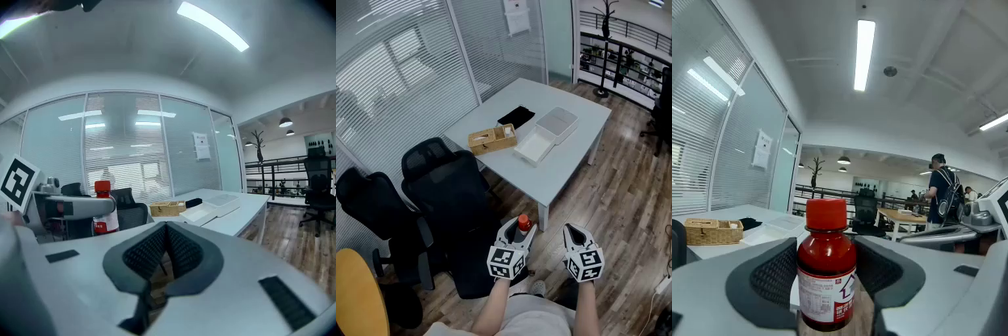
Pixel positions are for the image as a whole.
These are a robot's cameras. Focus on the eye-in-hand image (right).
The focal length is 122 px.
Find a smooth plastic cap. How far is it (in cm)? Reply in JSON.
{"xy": [827, 213], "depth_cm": 7.7}
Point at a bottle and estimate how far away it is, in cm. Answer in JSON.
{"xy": [827, 268], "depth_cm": 7.0}
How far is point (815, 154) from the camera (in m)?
4.762
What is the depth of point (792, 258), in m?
0.079
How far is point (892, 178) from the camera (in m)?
4.538
